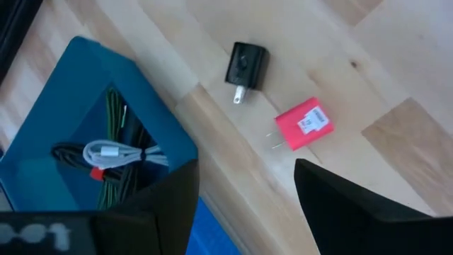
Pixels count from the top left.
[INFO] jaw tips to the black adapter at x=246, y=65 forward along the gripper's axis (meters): 0.114
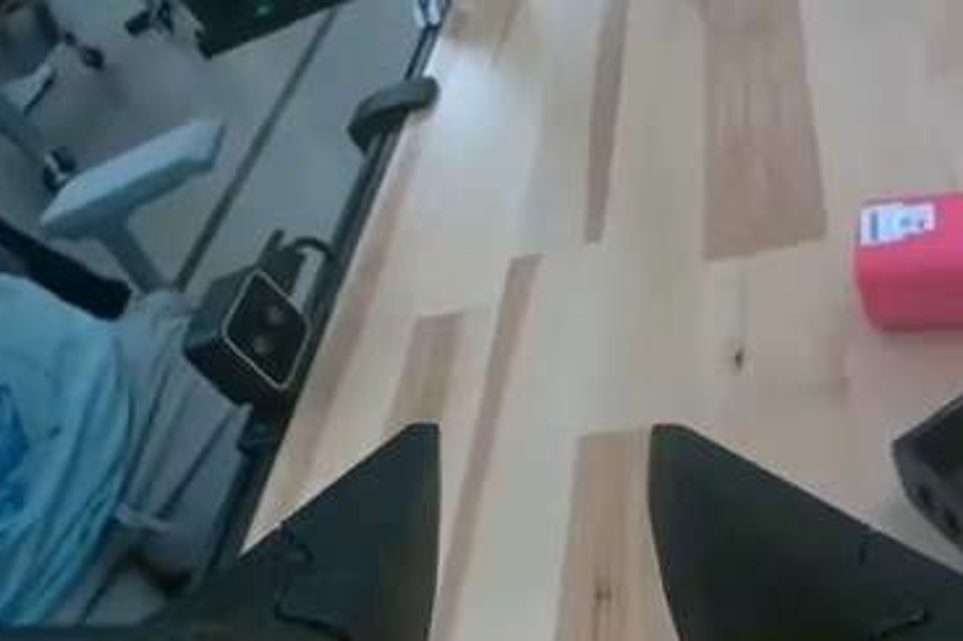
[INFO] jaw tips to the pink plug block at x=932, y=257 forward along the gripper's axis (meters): 0.140
